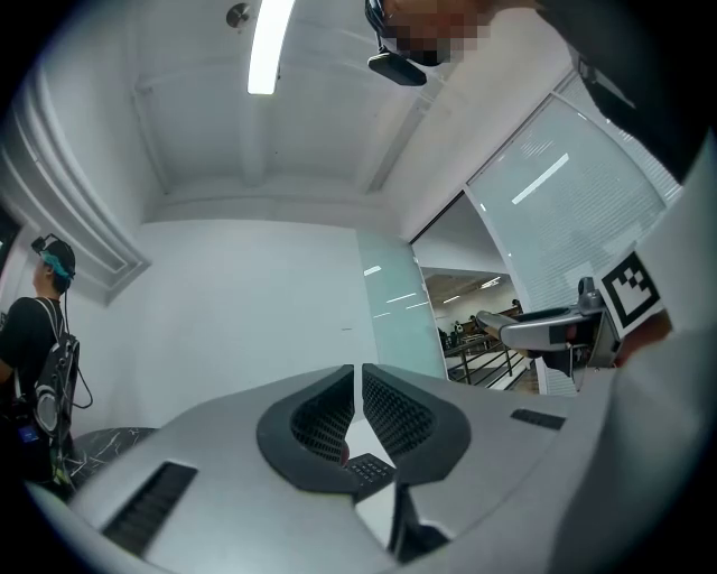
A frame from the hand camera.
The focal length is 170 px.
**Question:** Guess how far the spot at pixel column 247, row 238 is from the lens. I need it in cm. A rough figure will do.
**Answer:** 138 centimeters.

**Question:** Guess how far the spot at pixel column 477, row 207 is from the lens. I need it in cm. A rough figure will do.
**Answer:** 116 centimeters.

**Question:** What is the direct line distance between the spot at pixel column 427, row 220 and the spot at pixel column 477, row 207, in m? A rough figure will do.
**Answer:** 0.64 meters.

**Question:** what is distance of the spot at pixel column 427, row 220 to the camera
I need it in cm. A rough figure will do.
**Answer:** 176 centimeters.

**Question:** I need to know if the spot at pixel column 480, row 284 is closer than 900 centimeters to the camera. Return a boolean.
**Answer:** True

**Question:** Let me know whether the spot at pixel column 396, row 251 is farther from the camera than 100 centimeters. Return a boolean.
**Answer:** True

